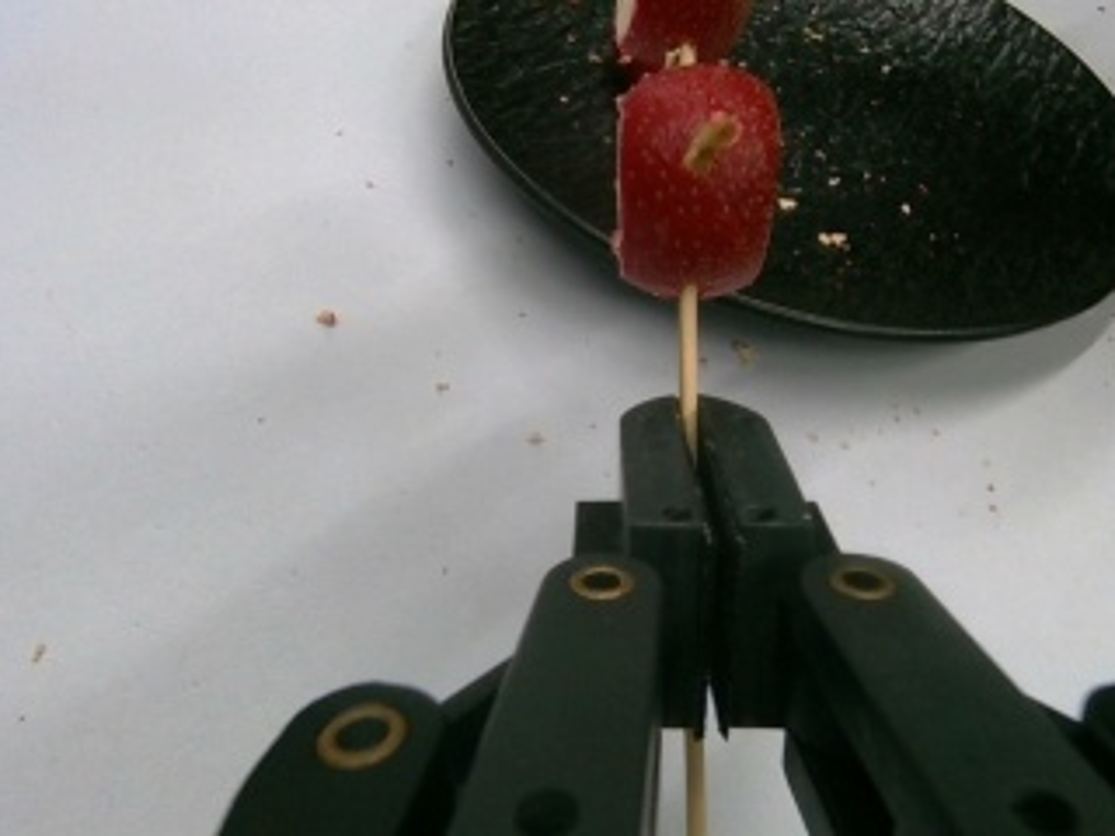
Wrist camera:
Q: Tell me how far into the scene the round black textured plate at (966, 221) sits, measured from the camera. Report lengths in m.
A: About 0.210 m.
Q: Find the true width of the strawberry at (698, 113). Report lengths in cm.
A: About 1.8 cm.
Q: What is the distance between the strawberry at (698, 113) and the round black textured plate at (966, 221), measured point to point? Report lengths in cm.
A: About 15.6 cm.
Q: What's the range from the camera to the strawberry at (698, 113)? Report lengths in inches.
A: About 3.3 in.
